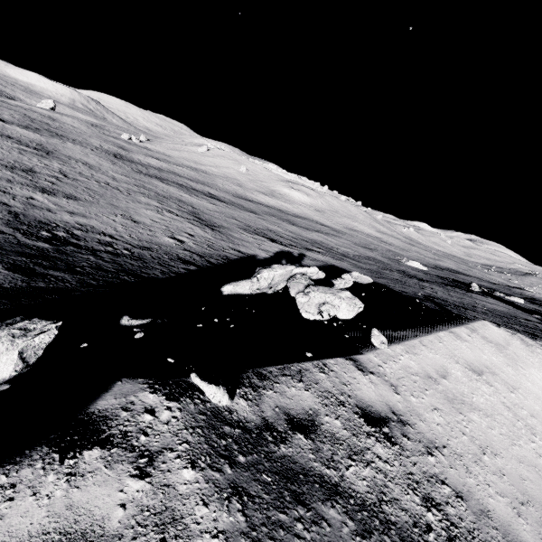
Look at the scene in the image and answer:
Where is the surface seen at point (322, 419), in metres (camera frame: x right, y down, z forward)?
(0.64, 1.85, 3.67)

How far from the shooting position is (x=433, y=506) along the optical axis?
11.3 feet

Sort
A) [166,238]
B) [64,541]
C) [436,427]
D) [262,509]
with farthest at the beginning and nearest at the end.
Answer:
[166,238] → [436,427] → [262,509] → [64,541]

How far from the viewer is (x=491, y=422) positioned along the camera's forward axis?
5476 mm

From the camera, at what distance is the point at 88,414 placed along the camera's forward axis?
106 inches

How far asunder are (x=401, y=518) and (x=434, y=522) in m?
0.50

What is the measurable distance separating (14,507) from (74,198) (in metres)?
30.1

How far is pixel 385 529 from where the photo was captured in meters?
2.89

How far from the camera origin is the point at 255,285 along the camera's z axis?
24.5ft

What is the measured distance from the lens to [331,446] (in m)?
3.41

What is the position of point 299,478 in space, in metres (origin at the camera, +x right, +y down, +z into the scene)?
(0.28, 2.02, 2.88)

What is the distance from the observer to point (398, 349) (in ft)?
19.8

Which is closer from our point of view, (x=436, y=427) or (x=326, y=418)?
(x=326, y=418)

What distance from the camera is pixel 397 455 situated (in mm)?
3794

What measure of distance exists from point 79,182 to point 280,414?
37.1m

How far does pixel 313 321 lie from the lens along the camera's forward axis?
7771 millimetres

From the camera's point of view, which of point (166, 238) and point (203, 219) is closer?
point (166, 238)

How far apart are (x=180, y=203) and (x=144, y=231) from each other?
1715 cm

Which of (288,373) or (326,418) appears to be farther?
(288,373)

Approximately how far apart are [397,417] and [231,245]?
26139 mm

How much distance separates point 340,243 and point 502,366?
52380mm

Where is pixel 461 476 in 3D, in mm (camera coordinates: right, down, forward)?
(2617, 2821, 4062)

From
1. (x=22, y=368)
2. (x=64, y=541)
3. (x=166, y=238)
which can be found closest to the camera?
(x=64, y=541)
